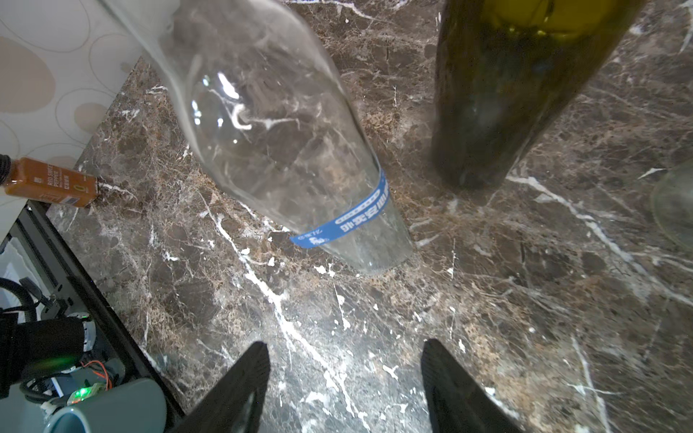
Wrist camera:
Is the separation between the point at (510, 71) and the camera under 6.5 cm? (yes/no)

no

What's the distance from my viewpoint to the point at (593, 330)? Give it in cm. Tell me briefly.

Around 18.9 cm.

the depth at the point at (558, 340)? Give it in cm. Tell me briefly.

That's 19.4 cm.

